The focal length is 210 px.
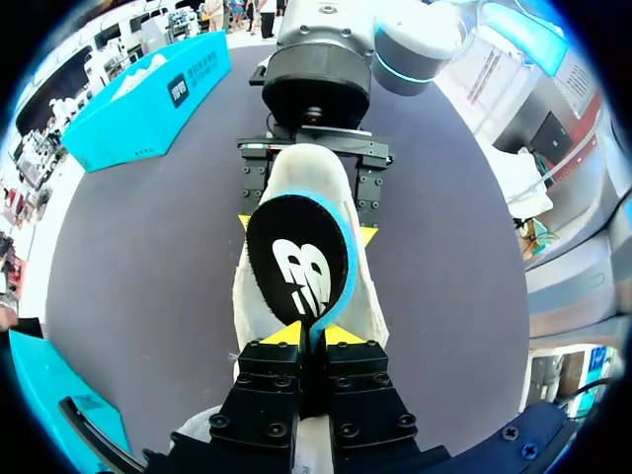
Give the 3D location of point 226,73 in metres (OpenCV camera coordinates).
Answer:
(-0.231, -0.446, 0.381)

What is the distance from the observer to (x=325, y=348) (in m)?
0.09

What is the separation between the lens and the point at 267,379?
6.7cm

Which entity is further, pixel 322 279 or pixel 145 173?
pixel 145 173

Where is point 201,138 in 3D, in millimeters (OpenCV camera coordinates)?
(-184, -169, 277)

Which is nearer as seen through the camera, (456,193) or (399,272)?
(399,272)

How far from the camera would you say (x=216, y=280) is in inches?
7.86

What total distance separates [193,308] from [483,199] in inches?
18.08

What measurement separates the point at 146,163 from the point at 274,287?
0.34 m

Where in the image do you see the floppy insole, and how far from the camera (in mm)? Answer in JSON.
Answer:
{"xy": [302, 263], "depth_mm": 108}

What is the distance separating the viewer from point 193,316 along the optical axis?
183 mm

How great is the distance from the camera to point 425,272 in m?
0.22

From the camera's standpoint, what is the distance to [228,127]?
0.29 m

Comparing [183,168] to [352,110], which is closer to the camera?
[352,110]

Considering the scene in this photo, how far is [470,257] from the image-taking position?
23.0 centimetres

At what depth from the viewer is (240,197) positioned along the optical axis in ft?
0.78

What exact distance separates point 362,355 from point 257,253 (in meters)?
0.07

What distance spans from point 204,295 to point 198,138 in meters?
0.25
